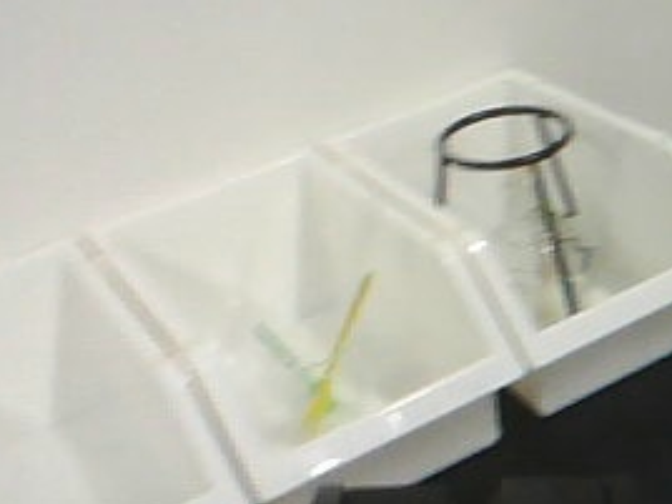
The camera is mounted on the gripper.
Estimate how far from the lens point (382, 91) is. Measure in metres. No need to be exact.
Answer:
0.81 metres.
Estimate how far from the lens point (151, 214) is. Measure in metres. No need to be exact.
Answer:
0.76 metres.
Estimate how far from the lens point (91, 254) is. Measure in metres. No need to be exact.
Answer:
0.74 metres.
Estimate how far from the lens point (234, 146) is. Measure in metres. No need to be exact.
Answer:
0.78 metres.
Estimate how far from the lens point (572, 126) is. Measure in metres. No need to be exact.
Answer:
0.71 metres.
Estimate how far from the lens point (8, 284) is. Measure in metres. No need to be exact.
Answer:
0.74 metres.
